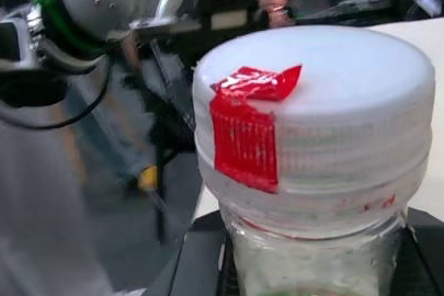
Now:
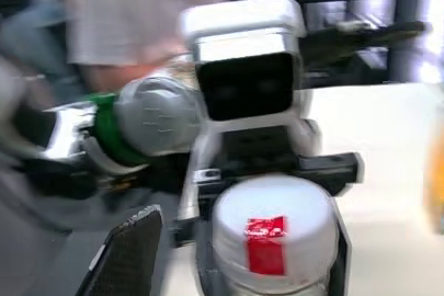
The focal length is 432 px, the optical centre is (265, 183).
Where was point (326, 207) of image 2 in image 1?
moved
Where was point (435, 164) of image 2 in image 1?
out of view
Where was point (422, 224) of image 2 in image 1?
out of view
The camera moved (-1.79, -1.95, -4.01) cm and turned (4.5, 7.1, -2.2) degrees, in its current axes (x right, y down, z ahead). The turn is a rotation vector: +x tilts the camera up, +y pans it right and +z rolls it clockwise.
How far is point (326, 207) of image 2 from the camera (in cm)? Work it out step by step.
Same point in image 1: it moved, so can't triangulate
Estimated depth ≈ 12.5 cm
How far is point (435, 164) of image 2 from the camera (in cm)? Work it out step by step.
Same point in image 1: out of view, so can't triangulate
Estimated depth ≈ 39.2 cm
